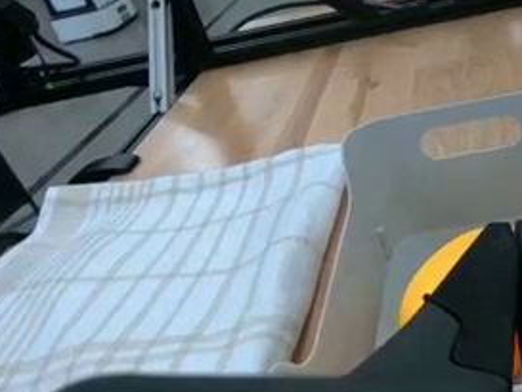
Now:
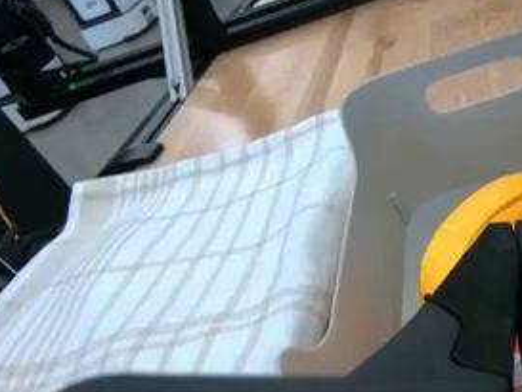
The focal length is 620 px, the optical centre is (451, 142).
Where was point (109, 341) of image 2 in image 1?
[76, 352]
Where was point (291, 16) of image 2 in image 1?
[278, 44]
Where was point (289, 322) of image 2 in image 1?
[258, 350]
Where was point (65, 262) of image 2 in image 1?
[34, 267]
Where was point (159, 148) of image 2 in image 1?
[136, 160]
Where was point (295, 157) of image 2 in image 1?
[274, 187]
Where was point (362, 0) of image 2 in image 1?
[349, 37]
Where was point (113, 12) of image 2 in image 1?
[88, 6]
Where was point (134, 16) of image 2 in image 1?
[109, 13]
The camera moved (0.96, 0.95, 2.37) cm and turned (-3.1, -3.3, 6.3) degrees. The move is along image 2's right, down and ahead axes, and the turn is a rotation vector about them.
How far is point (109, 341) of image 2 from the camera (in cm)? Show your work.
In image 1: (76, 352)
Lens distortion: small
With the camera's turn undone = (76, 352) rotated by (3.1, 3.3, -6.3) degrees = (151, 345)
Disparity in x = 151 - 109 = 42 px
Pixels from centre = 151 - 451 = -300 px
Depth = (focal length * move right - pixels from centre * move ahead) / disparity = (620 * 0.96 - (-300) * 2.37) / 42 = (595.2 - (-711)) / 42 = 1306.2 / 42 = 31.1 cm
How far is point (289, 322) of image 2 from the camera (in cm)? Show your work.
In image 1: (258, 350)
Lens distortion: small
With the camera's turn undone = (258, 350) rotated by (3.1, 3.3, -6.3) degrees = (321, 328)
Disparity in x = 321 - 289 = 32 px
Pixels from centre = 321 - 451 = -130 px
Depth = (focal length * move right - pixels from centre * move ahead) / disparity = (620 * 0.96 - (-130) * 2.37) / 32 = (595.2 - (-308.1)) / 32 = 903.3 / 32 = 28.2 cm
